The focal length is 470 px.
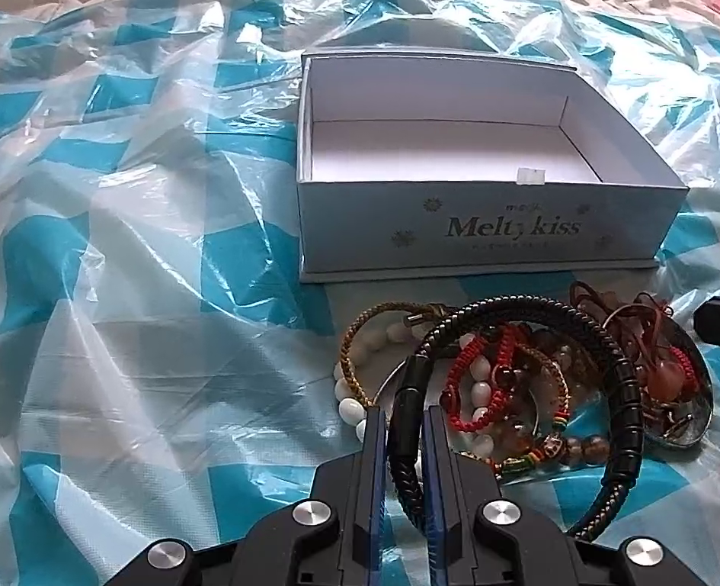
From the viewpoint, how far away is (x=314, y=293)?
19.5 cm

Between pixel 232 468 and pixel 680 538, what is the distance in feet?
0.531

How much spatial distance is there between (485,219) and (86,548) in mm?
184

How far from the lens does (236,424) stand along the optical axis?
0.154m

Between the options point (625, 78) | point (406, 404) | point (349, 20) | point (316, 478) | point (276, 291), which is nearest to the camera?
point (316, 478)

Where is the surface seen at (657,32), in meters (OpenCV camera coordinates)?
(0.389, -0.354, 0.464)

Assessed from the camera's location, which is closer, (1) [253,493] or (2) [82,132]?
(1) [253,493]

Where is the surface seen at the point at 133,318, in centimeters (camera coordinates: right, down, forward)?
(-8.5, 0.9, 16.2)

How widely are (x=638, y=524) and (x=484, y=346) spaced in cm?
8.9

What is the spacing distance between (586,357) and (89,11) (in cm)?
55.5

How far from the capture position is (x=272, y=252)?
0.198m

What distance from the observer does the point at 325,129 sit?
0.279 metres

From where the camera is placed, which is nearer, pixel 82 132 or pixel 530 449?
pixel 530 449

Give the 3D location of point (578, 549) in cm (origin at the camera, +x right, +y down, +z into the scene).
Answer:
(3.9, 4.6, 6.9)

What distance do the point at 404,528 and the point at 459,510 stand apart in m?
0.067

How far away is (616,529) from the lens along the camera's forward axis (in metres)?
0.131

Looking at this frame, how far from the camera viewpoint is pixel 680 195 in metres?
0.178

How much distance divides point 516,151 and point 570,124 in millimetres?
51

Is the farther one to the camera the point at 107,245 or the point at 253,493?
the point at 107,245

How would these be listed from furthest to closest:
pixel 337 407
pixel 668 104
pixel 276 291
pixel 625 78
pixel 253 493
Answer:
pixel 625 78 → pixel 668 104 → pixel 276 291 → pixel 337 407 → pixel 253 493

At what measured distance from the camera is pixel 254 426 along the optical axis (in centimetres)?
15.5

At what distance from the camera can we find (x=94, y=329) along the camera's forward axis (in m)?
0.154

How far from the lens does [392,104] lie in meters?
0.279
